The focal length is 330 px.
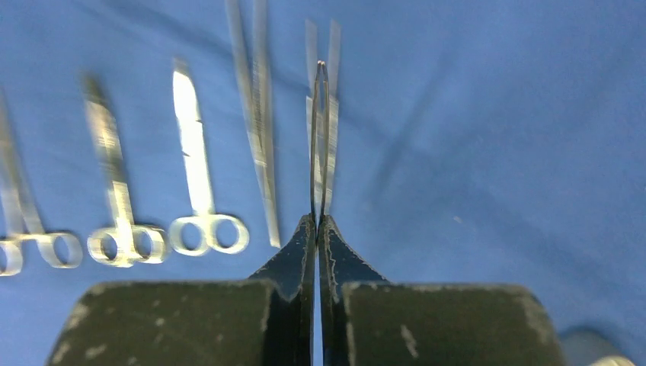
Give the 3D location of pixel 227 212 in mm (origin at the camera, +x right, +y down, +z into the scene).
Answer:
(-65, 20, 229)

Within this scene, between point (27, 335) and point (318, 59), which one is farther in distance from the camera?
point (27, 335)

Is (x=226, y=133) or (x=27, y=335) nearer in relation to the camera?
(x=226, y=133)

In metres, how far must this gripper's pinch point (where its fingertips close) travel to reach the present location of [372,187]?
0.079

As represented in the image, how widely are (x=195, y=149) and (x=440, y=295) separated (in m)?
0.216

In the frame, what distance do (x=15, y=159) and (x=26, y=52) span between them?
0.074m

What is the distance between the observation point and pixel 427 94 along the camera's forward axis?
0.678 ft

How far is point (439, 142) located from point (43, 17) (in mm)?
269

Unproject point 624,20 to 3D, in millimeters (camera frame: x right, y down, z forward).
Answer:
(178, -96, 192)

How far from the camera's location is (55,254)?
0.244 m

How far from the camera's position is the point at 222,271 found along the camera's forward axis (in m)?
0.237

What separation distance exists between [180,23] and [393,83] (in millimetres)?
141

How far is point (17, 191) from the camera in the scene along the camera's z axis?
0.776 ft

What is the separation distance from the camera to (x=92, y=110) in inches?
8.74

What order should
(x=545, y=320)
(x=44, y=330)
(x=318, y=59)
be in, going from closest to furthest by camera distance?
(x=545, y=320)
(x=318, y=59)
(x=44, y=330)

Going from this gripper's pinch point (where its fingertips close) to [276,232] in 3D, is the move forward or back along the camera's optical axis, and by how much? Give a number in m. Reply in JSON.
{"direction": "forward", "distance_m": 0.080}

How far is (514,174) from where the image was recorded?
212 millimetres

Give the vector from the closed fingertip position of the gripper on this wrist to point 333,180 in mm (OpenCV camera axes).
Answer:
(9, -19, 70)

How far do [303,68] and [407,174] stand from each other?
0.096 metres

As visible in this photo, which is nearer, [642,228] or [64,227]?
[642,228]

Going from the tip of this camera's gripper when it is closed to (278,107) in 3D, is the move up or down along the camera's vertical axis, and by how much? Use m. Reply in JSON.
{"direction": "up", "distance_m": 0.067}

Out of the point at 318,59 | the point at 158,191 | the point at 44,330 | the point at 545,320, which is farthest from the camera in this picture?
the point at 44,330

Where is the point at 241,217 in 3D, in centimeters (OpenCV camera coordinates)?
(-5.6, 2.3, 22.9)

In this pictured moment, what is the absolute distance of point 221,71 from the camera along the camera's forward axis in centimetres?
21.2

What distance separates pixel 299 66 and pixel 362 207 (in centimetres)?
10.0

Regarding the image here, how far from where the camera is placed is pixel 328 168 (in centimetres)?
21.8

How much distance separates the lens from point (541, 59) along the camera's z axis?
0.199 metres
